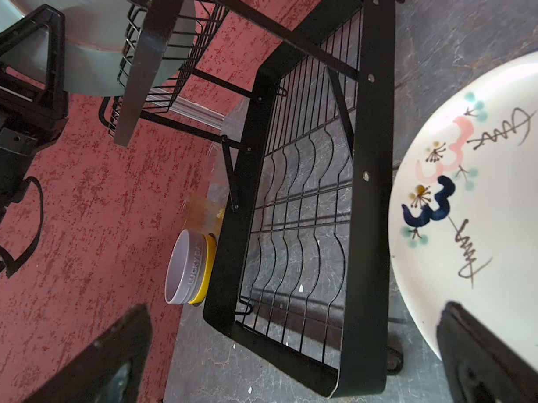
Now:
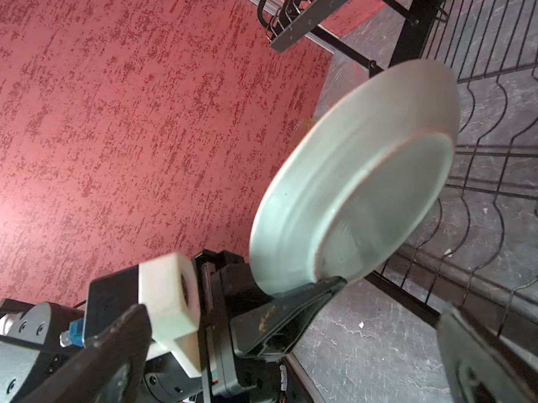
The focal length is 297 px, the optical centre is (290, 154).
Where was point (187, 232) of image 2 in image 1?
[71, 351]
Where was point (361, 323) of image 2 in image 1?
[250, 388]
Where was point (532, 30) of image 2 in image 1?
[329, 96]
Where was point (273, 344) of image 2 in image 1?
moved
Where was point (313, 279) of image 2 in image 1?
hidden
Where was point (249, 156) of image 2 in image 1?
[144, 244]
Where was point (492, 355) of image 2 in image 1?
on the gripper
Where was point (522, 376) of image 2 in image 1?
on the gripper
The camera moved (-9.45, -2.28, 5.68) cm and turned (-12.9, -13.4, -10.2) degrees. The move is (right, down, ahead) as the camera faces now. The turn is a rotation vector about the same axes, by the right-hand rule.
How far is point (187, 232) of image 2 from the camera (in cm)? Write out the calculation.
In image 1: (71, 351)
Lens distortion: small, but non-square pixels can throw off triangulation
Depth by eye: about 75.3 cm
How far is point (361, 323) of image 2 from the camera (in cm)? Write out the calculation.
In image 1: (250, 388)
Lens distortion: small, but non-square pixels can throw off triangulation
Depth by eye: about 40.5 cm
